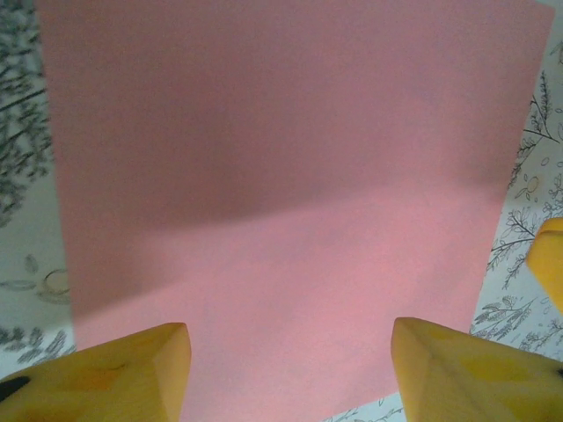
**Camera-to-sheet near (x=281, y=176) range? Report lengths in centimetres.**
About 11.6 centimeters.

**The surface at (x=380, y=400) and the sheet near (x=281, y=176): distance? Report lengths in centimetres.**
About 14.0 centimeters.

**Estimate depth: the surface at (x=308, y=323). Report lengths in centimetres.**
About 14.2 centimeters.

**The surface at (x=40, y=171) — depth? Report lengths in centimetres.**
About 8.6 centimeters.

**Estimate depth: the surface at (x=380, y=400). Report lengths in centimetres.**
About 18.1 centimeters.

